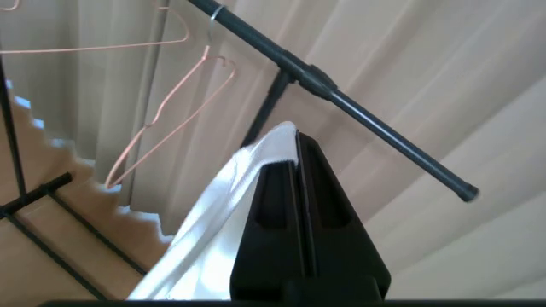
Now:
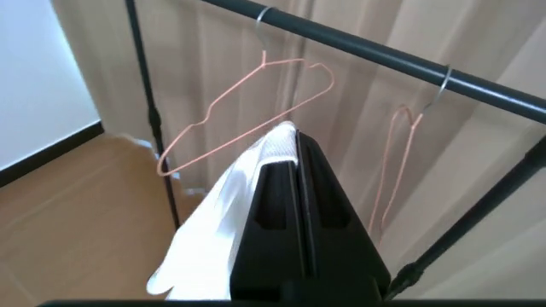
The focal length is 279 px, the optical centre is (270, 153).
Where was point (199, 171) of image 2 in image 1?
[68, 117]
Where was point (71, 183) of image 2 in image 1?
out of view
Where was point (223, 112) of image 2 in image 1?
[99, 52]
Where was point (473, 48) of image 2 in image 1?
[305, 28]
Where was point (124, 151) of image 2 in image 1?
out of view
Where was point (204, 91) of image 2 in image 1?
[79, 23]
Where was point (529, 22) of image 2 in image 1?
[337, 15]
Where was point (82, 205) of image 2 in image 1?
out of view
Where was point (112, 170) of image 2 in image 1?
out of view
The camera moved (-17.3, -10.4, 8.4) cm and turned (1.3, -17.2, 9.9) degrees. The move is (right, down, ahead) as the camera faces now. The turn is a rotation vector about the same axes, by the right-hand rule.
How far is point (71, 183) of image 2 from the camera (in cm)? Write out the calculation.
Match in image 1: out of view, so can't triangulate
Depth ≈ 161.0 cm
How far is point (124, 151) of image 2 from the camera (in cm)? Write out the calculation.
Match in image 1: out of view, so can't triangulate
Depth ≈ 184.4 cm
